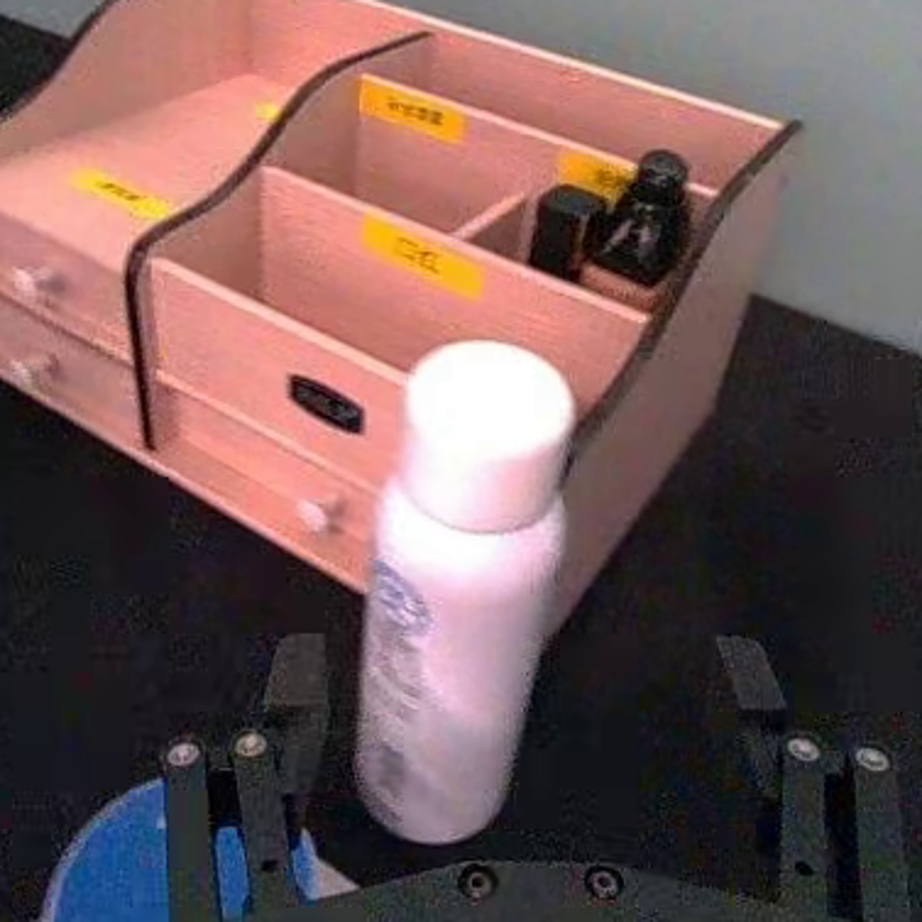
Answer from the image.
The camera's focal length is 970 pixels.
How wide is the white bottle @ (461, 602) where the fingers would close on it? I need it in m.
0.042
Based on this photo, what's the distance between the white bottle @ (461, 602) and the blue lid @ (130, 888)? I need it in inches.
3.7
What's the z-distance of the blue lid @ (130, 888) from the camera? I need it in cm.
20.3
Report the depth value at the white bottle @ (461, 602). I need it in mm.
205
